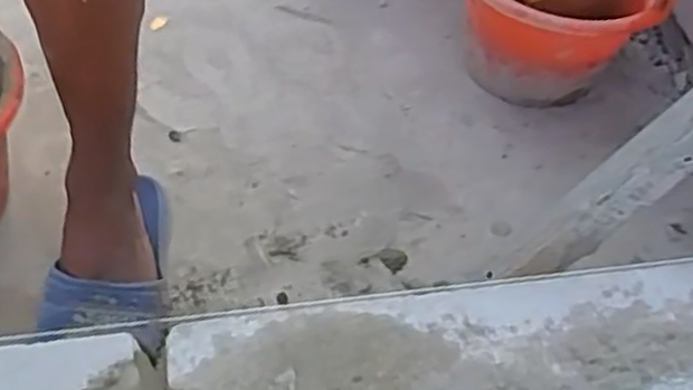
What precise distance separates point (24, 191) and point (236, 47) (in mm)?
312

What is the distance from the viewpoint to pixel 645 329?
49.2 centimetres

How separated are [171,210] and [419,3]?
1.485ft

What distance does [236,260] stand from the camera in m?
0.782

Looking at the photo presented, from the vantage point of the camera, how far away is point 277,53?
3.203ft

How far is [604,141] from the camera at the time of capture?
3.049 feet

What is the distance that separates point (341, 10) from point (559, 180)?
35.2cm

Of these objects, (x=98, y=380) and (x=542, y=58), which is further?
(x=542, y=58)

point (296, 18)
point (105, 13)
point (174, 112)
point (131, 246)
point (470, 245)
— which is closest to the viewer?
point (105, 13)

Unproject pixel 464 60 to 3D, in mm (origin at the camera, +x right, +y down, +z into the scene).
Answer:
(141, -162, 963)

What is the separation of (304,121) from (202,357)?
1.603 ft

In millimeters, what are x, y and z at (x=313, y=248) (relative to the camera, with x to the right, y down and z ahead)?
(-34, 53, 799)

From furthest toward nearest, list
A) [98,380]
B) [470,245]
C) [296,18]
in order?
[296,18]
[470,245]
[98,380]

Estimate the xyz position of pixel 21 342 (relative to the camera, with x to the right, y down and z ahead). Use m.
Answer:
(-0.190, 0.086, 0.464)

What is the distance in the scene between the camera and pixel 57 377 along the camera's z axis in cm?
45.0

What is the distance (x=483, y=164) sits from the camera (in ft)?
2.880

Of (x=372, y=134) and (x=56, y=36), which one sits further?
(x=372, y=134)

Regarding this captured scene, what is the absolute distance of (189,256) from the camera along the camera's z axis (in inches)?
30.60

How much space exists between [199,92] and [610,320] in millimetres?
575

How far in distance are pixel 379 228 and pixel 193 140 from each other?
0.230 m

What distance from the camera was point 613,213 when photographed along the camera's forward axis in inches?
22.01

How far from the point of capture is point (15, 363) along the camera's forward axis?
45.4 cm

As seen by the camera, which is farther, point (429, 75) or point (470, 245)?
point (429, 75)
